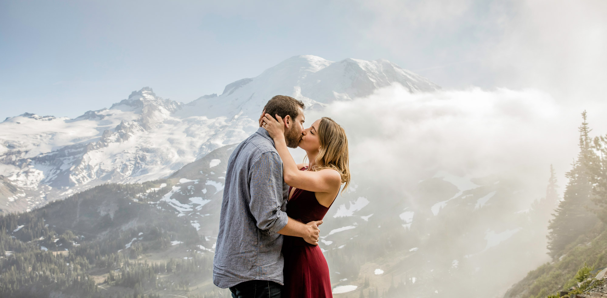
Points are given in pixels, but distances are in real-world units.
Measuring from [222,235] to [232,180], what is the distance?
0.75 metres

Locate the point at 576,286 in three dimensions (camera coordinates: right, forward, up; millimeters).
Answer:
(13653, 15266, -6861)

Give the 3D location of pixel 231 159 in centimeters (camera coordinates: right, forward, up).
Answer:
(-103, 434, -16)

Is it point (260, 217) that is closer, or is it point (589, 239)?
point (260, 217)

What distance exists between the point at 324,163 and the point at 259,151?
148cm

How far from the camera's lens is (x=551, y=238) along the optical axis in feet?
237

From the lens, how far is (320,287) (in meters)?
4.83

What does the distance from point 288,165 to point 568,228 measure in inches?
3395

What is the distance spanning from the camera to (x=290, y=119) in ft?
14.7

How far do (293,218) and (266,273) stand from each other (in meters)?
0.85

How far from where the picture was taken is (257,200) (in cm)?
371

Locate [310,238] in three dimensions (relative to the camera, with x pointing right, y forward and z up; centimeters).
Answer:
(9, 441, -128)

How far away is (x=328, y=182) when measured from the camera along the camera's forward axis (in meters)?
4.50

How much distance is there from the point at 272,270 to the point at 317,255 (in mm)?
1073

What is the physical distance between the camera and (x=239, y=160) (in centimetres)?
401

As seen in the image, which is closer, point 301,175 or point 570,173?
point 301,175

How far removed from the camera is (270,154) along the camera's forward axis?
3803 millimetres

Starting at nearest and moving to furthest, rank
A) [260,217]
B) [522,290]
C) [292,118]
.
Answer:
1. [260,217]
2. [292,118]
3. [522,290]

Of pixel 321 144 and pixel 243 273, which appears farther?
pixel 321 144

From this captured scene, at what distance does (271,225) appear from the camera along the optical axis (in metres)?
3.77

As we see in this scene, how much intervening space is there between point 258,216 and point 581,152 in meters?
72.3

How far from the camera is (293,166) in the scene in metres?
4.06

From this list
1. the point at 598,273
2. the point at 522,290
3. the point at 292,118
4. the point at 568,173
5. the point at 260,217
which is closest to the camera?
the point at 260,217
